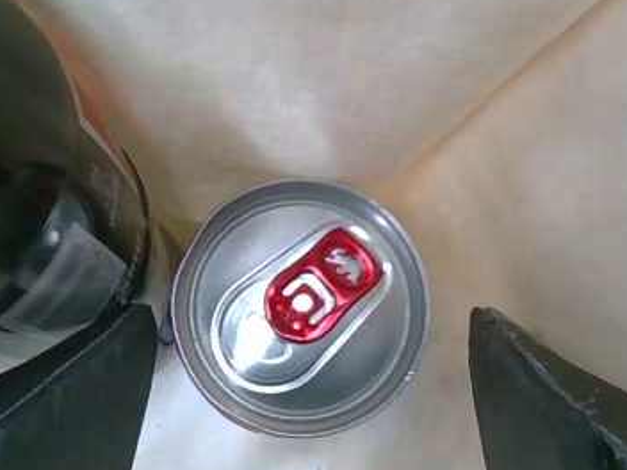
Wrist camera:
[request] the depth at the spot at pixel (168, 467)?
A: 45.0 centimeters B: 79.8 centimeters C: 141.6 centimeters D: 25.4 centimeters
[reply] D
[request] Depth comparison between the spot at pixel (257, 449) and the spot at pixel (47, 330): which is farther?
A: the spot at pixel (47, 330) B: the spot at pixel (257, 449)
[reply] B
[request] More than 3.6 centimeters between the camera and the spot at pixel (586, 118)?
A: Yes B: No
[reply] A
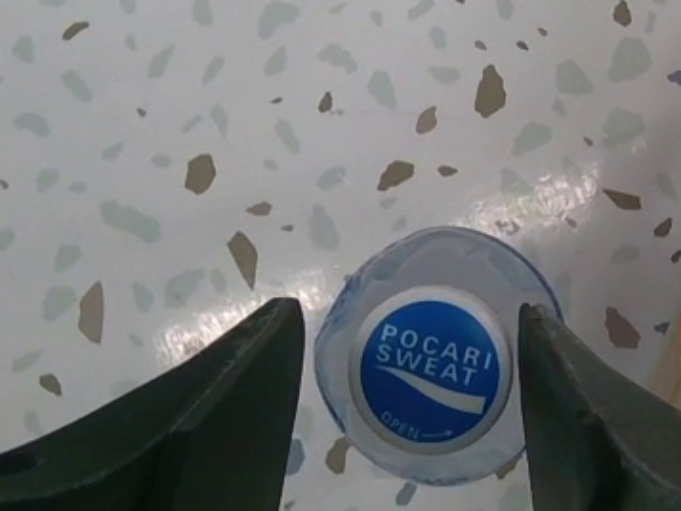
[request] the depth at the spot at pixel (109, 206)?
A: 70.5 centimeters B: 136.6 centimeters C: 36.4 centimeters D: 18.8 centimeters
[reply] C
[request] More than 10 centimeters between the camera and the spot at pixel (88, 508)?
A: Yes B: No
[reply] B
